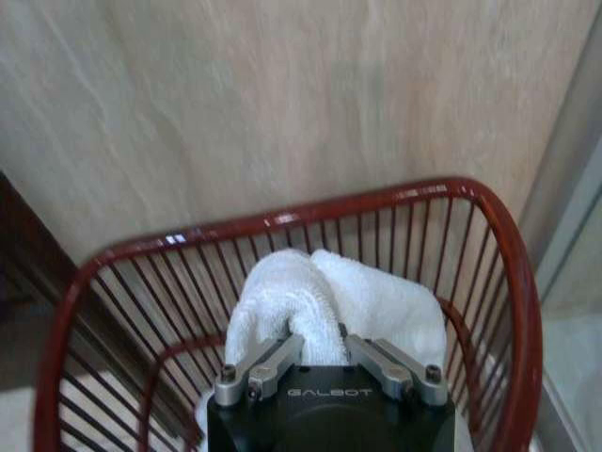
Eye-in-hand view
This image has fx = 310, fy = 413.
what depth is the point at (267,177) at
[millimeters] 280 mm.
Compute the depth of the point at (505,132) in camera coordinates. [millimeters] Close to 268 mm.
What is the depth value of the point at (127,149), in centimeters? Looks like 25.7 cm.
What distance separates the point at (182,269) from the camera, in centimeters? Somewhere near 32.2 cm.
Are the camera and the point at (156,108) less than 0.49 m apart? yes
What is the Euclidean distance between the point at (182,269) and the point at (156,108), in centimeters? About 13.2 cm.
